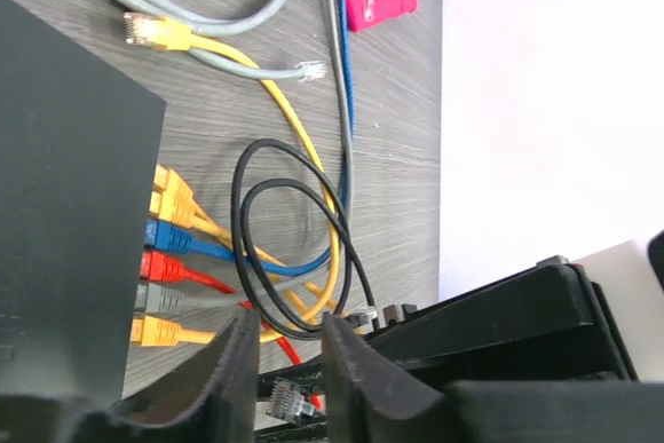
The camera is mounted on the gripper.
Q1. What side-to-side motion aligns the claw with the yellow plug @ (151,31)? A rough figure will do.
A1. 0.06 m left, approximately.

Q2. Along the tool's pointing axis, how far past the tip is the yellow plug @ (151,31)? A rough figure will do.
A2. Around 0.12 m to go.

